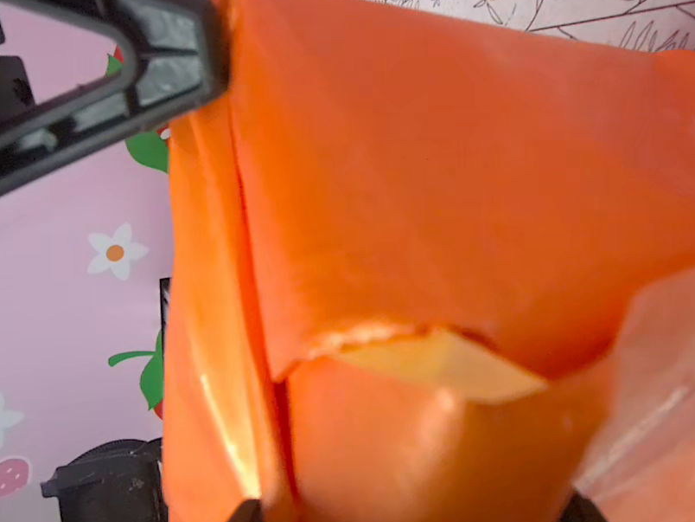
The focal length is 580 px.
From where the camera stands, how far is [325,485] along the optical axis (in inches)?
3.04

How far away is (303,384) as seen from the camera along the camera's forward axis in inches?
2.94

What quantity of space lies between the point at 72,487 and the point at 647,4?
1.385 ft

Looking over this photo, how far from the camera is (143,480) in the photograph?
0.439 meters

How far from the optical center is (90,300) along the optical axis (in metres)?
0.720

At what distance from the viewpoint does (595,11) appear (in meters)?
0.176

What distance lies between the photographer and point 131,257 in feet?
2.386

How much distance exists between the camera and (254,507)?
0.302 ft

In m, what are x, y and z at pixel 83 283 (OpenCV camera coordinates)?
(-0.295, 0.020, 0.710)

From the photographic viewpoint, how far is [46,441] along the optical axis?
0.750 meters

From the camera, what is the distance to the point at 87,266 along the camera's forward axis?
70.6 cm

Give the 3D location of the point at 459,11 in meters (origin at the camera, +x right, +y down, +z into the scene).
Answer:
(0.047, -0.098, 0.232)

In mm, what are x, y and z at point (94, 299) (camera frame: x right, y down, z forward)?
(-287, 37, 722)
